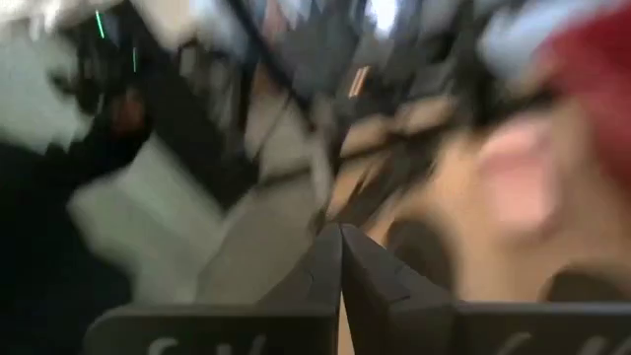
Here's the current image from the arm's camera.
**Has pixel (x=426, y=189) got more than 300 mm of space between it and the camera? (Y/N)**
Y

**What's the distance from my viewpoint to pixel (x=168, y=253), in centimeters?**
I'd say 221.6 cm.

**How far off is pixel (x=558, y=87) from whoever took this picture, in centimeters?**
Roughly 61.2 cm from the viewpoint.

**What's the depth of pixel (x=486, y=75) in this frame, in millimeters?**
Approximately 622 mm.

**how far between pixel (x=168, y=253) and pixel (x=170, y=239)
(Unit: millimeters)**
About 104 mm, straight-line.

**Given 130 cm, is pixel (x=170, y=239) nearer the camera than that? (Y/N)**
N

